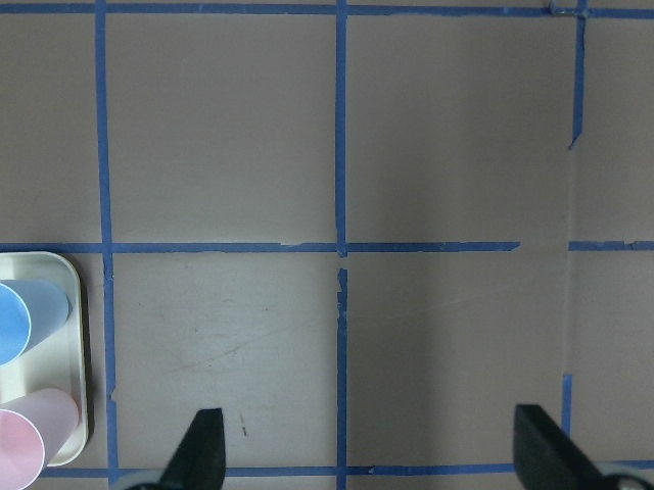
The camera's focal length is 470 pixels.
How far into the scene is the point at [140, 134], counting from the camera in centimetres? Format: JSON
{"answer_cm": 47.3}
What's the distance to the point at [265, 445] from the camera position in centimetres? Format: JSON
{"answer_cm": 49.7}
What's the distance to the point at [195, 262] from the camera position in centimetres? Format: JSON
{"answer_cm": 48.3}
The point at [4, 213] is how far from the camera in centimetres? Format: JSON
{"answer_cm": 47.5}
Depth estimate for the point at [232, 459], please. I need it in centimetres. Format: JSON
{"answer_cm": 49.7}
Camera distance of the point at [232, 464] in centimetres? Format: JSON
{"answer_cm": 49.8}
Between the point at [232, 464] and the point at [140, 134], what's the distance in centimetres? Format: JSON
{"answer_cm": 35.4}
